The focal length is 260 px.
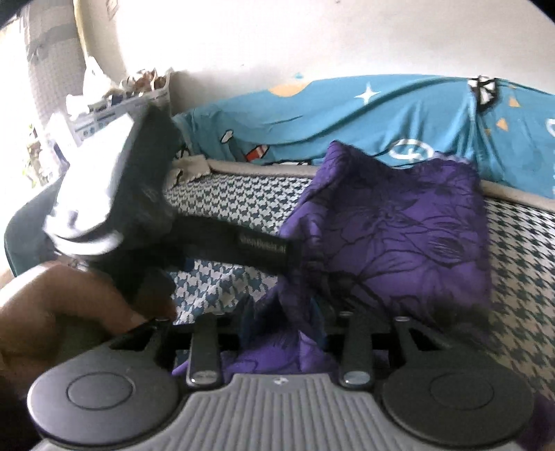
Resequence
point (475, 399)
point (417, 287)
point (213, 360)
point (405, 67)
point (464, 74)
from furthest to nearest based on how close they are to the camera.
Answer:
1. point (405, 67)
2. point (464, 74)
3. point (417, 287)
4. point (213, 360)
5. point (475, 399)

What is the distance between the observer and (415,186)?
29.6 cm

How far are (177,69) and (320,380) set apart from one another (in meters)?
0.953

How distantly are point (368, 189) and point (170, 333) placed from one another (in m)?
0.269

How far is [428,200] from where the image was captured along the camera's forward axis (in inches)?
10.32

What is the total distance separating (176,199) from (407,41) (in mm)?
553

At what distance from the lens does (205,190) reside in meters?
0.481

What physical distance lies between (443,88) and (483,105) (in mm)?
73

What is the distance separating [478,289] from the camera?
0.540ft

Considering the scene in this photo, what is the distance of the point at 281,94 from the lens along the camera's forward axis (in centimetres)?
53.0

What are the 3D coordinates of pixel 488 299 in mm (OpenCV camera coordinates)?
(167, 50, 155)

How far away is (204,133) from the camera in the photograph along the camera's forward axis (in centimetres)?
65.2

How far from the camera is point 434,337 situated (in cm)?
6.7

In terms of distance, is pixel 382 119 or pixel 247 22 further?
pixel 247 22

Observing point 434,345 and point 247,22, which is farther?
point 247,22

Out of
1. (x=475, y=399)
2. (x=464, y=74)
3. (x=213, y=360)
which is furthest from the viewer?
(x=464, y=74)

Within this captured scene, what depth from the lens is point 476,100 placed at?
271mm

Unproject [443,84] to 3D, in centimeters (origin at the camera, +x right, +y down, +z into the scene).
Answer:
(26.2, -24.8, 30.2)

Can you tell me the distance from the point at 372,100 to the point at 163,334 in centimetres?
46.8

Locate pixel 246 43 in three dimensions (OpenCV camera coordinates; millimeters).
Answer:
(-91, -508, 534)

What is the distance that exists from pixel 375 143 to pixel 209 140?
444mm

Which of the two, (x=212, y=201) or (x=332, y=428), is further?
(x=212, y=201)

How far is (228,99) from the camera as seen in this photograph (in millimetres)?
621
